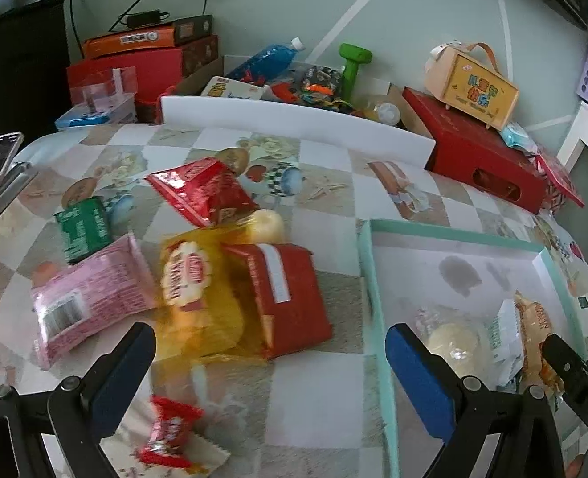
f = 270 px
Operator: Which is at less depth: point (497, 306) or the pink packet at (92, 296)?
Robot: pink packet at (92, 296)
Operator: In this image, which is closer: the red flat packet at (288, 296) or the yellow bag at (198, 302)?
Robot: yellow bag
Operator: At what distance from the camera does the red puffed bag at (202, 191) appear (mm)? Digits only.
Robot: 186
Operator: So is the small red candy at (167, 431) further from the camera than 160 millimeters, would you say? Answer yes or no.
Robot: No.
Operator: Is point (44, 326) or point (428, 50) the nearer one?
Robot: point (44, 326)
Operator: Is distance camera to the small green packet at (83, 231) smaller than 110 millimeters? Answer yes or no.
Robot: No.
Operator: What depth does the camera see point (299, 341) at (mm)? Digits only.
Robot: 154
